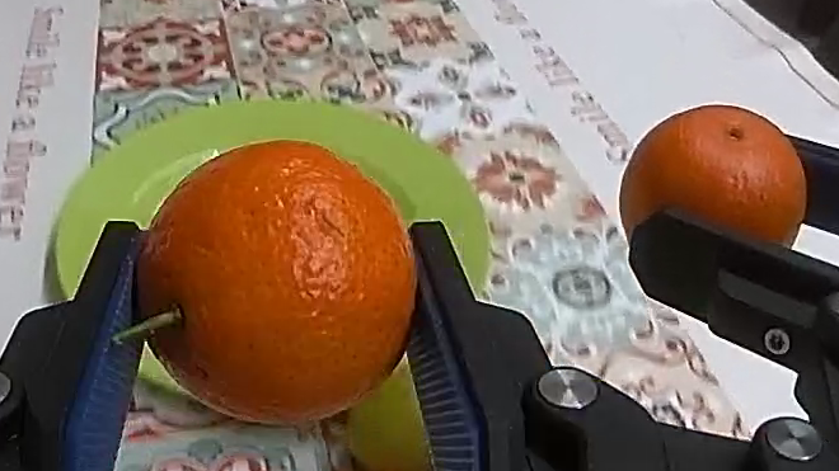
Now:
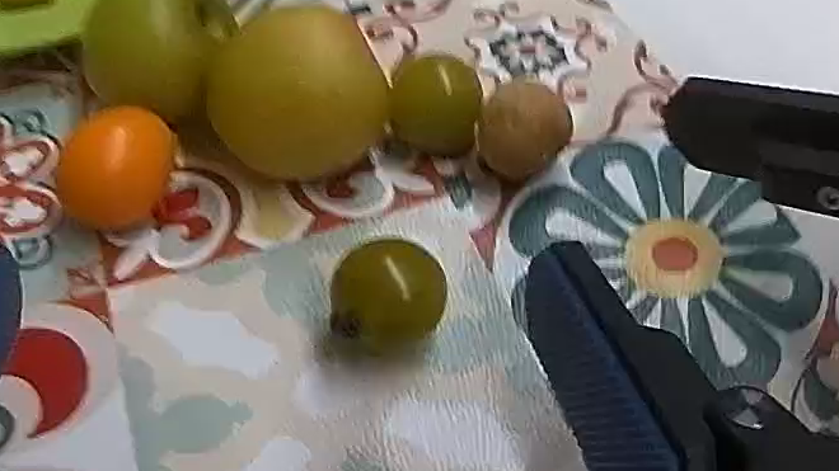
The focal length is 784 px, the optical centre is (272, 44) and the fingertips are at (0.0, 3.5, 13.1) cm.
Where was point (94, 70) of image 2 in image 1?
[351, 433]
